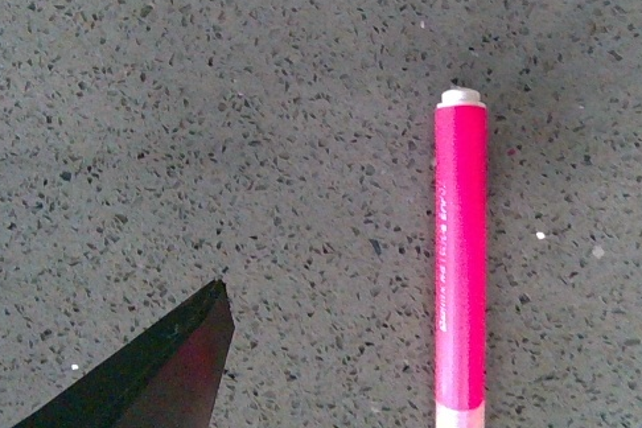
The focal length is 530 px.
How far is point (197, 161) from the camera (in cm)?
17.4
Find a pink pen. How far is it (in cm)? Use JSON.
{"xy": [461, 114], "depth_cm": 15.5}
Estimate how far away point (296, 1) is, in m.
0.173
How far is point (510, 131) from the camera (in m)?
0.167
